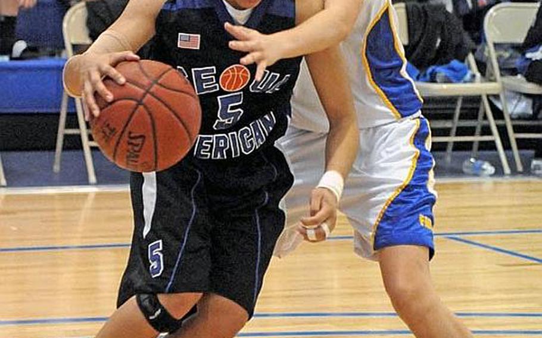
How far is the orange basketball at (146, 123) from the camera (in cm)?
425.4
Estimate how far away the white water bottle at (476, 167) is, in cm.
1349.8
